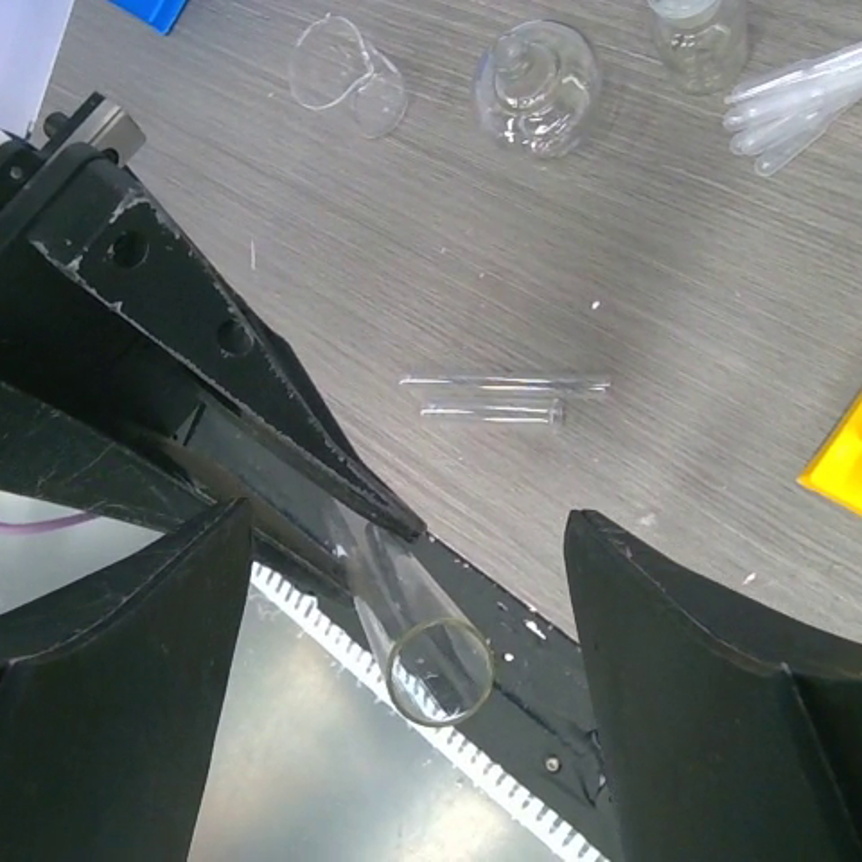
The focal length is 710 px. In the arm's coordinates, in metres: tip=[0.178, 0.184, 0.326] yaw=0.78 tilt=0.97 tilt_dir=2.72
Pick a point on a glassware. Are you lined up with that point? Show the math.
Glassware: pixel (537, 79)
Spot straight below the gripper: (655, 461)
Gap right in the image ≈ -0.051 m
Gap up in the image ≈ 0.212 m
Image right, in the arm's axes = (cos(yaw), sin(yaw)) = (cos(0.78), sin(0.78)) = (0.711, 0.703)
Image up, in the arm's axes = (-sin(yaw), cos(yaw)) = (-0.703, 0.711)
Move = gap right × image right + gap up × image up = -0.051 × (0.711, 0.703) + 0.212 × (-0.703, 0.711) = (-0.185, 0.115) m
New position = tip + move = (0.178, 0.184) + (-0.185, 0.115) = (-0.007, 0.299) m
Length of the move = √((-0.185)² + 0.115²) = 0.218 m
Lined up (within 0.02 m)? 0.218 ≥ 0.02, so no
